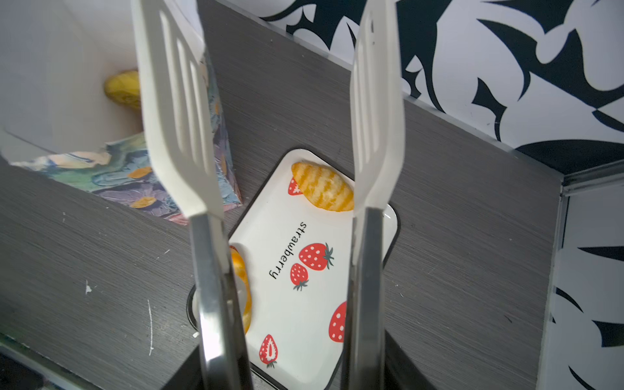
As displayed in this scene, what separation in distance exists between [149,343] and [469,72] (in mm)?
746

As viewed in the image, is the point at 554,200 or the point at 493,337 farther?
the point at 554,200

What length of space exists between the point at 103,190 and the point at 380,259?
242mm

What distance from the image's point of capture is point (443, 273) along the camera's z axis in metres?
0.428

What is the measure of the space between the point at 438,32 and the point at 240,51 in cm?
40.2

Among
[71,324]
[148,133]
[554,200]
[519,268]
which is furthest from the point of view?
[554,200]

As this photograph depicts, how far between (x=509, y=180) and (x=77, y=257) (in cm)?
86.9

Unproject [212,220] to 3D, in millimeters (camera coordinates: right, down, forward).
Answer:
(-26, 7, 68)

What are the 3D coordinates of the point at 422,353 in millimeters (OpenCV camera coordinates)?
(224, 261, 390)

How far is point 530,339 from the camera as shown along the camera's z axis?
1.367ft

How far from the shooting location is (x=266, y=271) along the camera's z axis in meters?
0.389

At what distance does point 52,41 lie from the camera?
22.4cm

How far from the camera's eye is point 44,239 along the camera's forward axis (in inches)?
14.60

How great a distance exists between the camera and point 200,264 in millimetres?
66

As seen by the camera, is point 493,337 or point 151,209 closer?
point 151,209

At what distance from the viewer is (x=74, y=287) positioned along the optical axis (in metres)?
0.360

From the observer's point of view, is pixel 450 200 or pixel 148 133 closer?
pixel 148 133

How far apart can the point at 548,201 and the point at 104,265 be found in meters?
0.904

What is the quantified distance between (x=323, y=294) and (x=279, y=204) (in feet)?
0.565

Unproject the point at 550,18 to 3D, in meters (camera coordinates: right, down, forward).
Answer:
(0.381, -0.251, 0.331)

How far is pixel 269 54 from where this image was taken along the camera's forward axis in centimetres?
50.1

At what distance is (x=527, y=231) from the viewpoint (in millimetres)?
468

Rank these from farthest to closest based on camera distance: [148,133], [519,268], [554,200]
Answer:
[554,200] → [519,268] → [148,133]
